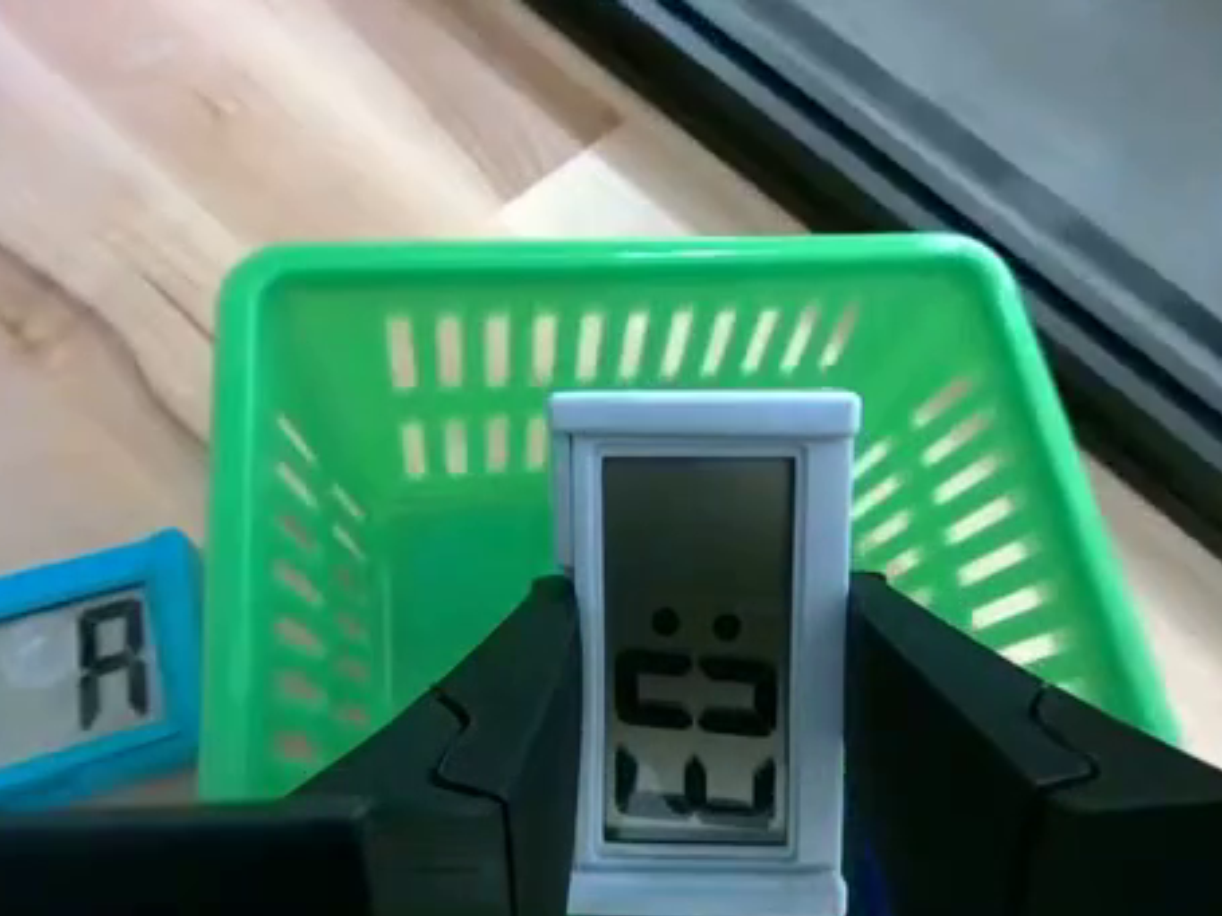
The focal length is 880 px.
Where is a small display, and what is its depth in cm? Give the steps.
Pixel: (694, 509)
Edge pixels: (698, 457), (698, 842)
Size in pixels = 842 - 457 = 385 px
True size ≈ 4.8 cm
Distance = focal length * true size / size in pixels = 880 * 4.8 / 385 = 11.0 cm
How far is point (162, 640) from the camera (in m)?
0.135
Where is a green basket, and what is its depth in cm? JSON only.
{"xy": [401, 347], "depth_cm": 13.0}
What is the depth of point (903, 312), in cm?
13.5
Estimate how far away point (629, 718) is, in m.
0.106
